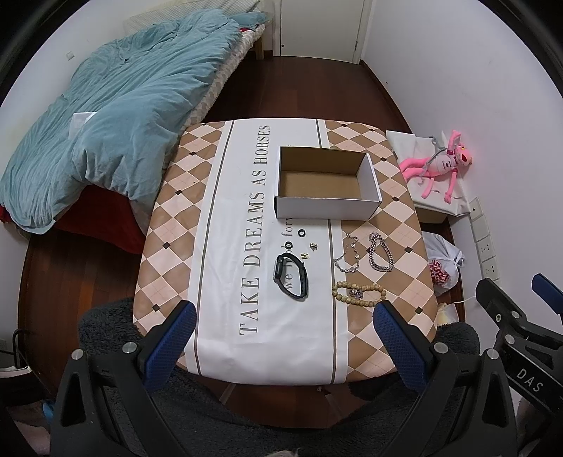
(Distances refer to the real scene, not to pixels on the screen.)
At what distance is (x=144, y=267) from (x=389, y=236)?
47.3cm

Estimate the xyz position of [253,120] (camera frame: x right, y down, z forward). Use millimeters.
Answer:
(-79, -314, 508)

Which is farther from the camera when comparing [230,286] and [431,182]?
[431,182]

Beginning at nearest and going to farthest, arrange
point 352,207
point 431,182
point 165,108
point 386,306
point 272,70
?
point 386,306 < point 352,207 < point 165,108 < point 431,182 < point 272,70

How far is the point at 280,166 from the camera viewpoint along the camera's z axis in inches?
14.02

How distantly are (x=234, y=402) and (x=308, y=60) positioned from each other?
2.643m

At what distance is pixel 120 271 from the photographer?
0.797 metres

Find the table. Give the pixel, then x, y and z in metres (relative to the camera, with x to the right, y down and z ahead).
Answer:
[168, 246], at (-0.214, 0.013, 0.364)

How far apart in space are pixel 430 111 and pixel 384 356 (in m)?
1.219

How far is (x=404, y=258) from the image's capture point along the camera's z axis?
0.359 m

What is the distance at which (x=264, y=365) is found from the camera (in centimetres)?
29.2

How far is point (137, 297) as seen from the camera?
32.2cm

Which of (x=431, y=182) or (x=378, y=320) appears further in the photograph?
(x=431, y=182)

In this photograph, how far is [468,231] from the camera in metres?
0.664

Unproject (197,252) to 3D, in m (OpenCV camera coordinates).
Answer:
(-0.151, 0.024, 0.361)

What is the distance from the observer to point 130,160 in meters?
0.335

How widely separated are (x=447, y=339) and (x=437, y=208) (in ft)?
1.931

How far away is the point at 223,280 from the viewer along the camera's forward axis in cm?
34.3
